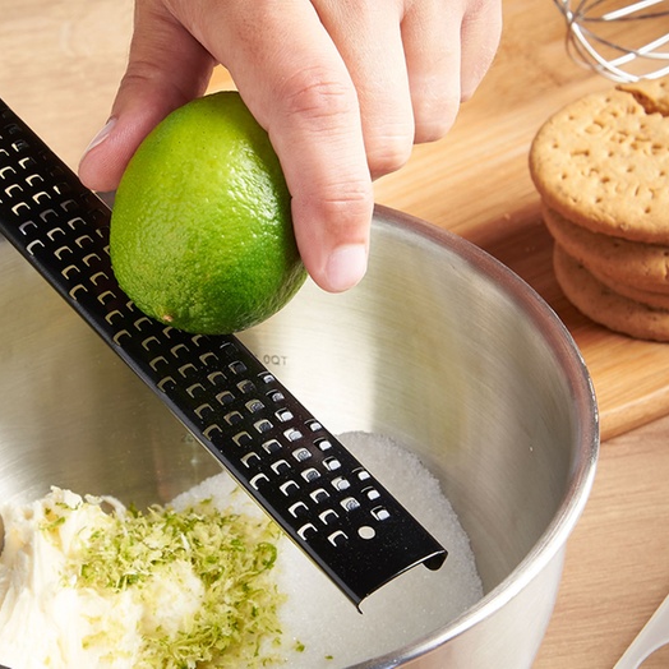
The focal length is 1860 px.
**Please report the distance between the lens and the lime seen at column 206, row 222.
A) 463 mm
B) 755 mm**
A

**By how much does the camera's distance to the point at column 124, row 487 exceed its distance to the point at column 337, row 28?
A) 69 mm
B) 16 mm
C) 143 mm
D) 33 mm**
C

**Depth estimate for the point at column 299, row 434, please.
A) 723 mm
B) 1074 mm
C) 486 mm**
C

**Checking: how far is the point at column 355, row 201 from my camera right now?
A) 460 mm
B) 922 mm
C) 1846 mm
D) 3696 mm**
A

